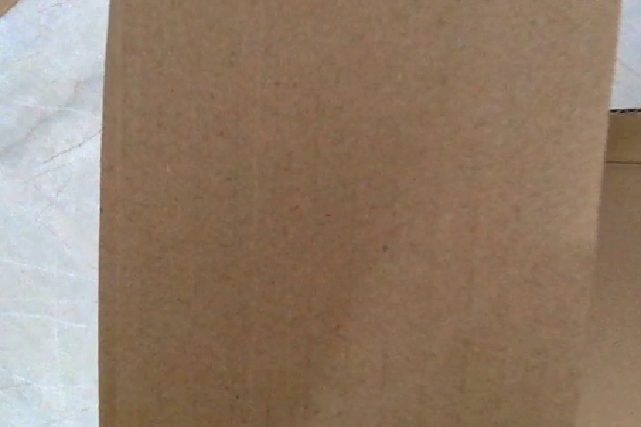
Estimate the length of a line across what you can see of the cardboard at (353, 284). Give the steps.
Physical span ≈ 5.0 cm
Edges: (101, 284), (589, 284)
Span in pixels = 589 − 101 = 488 px
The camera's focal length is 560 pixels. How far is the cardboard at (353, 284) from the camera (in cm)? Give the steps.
Distance from the camera = focal length × physical span / span in pixels = 560 × 5.0 / 488 = 5.7 cm
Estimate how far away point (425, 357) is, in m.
0.06
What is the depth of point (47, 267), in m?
0.20
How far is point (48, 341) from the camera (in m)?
0.21
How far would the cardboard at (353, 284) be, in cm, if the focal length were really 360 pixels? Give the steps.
Distance from the camera = focal length × physical span / span in pixels = 360 × 5.0 / 488 = 3.7 cm
